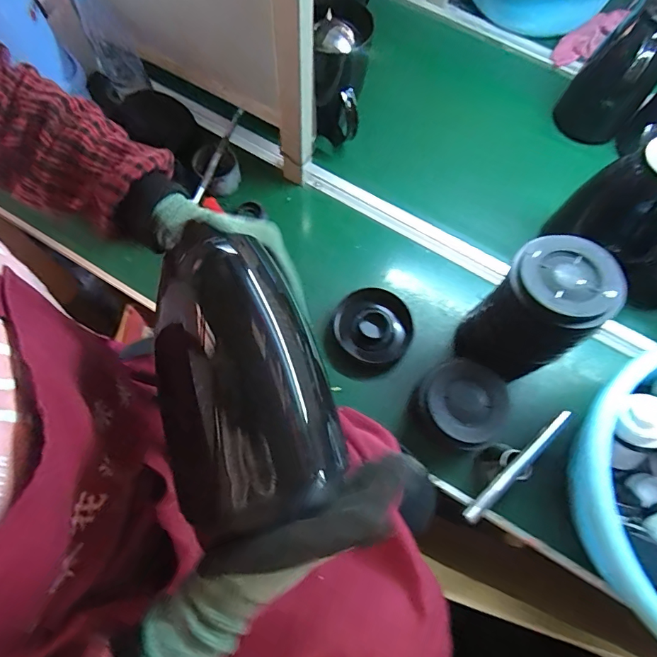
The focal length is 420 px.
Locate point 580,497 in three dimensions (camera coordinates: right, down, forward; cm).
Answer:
(32.1, 21.5, 53.4)

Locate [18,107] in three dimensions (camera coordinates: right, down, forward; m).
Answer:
(-0.250, -0.179, 0.339)

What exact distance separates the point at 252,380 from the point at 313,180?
1.769ft

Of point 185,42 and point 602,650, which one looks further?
point 185,42

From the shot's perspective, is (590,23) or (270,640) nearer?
(270,640)

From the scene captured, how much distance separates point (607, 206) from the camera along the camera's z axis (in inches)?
24.68

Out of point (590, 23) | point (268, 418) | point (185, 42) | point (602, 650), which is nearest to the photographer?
point (268, 418)

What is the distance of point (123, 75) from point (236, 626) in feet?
2.735

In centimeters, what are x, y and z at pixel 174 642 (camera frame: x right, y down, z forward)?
(-9.2, 18.8, 25.2)

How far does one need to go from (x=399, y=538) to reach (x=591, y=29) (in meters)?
1.056

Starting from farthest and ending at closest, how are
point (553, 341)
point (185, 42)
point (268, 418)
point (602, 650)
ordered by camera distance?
point (185, 42) → point (602, 650) → point (553, 341) → point (268, 418)

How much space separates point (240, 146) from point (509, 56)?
60.8 cm

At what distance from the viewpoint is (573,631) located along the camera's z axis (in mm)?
564

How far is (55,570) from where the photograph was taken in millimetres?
271

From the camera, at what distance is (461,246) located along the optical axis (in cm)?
72.6

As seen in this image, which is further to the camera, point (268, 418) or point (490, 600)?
point (490, 600)

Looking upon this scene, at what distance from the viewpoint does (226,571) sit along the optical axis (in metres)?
0.255

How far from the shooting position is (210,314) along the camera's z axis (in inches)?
12.36

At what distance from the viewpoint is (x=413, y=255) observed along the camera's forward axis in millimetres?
718

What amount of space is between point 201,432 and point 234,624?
0.119 m

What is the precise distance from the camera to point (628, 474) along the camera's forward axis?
577mm

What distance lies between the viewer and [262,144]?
2.566 feet

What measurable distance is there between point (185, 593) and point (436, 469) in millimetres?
409
